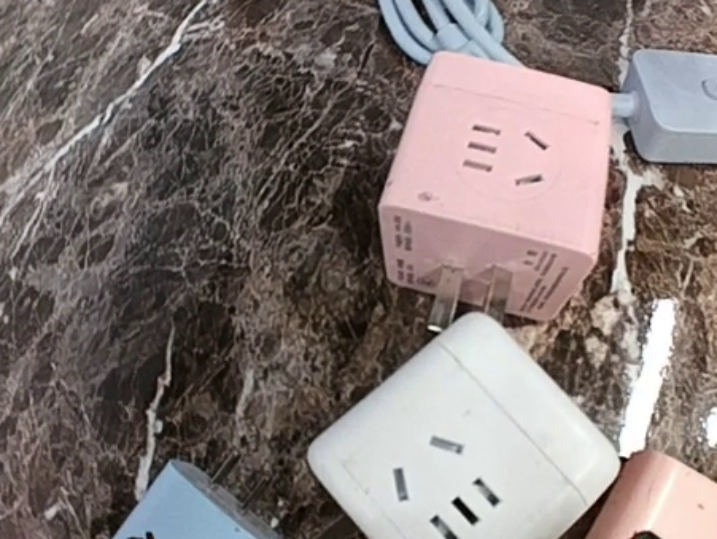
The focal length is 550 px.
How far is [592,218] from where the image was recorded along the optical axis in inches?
5.23

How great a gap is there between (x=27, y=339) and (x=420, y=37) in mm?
212

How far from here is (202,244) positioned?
20.9cm

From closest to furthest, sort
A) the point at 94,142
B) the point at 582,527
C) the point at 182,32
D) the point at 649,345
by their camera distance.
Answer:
1. the point at 582,527
2. the point at 649,345
3. the point at 94,142
4. the point at 182,32

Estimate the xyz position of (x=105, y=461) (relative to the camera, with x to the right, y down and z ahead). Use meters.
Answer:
(-0.094, 0.070, 0.179)

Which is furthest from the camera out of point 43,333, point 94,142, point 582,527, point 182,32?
point 182,32

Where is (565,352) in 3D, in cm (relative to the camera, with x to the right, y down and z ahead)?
(7.1, 2.8, 17.8)

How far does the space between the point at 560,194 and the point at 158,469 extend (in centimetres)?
15.9

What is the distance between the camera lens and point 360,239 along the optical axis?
20.3 cm

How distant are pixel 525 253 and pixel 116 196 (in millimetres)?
174

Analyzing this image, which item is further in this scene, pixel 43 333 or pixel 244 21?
pixel 244 21

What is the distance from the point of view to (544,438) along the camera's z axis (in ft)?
0.381

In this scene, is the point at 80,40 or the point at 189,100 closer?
the point at 189,100

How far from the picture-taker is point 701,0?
241mm

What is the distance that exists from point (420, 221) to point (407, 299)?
55mm

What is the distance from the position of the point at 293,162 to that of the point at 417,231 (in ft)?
0.293

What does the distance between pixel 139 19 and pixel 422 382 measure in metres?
0.262

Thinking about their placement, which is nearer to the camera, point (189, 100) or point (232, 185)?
point (232, 185)

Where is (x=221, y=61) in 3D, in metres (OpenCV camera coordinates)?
(-0.067, -0.101, 0.247)

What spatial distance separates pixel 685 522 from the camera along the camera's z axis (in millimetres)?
128

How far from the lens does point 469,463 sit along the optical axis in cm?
11.6

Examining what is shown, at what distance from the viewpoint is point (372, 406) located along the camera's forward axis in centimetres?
12.4

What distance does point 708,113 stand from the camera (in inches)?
7.05
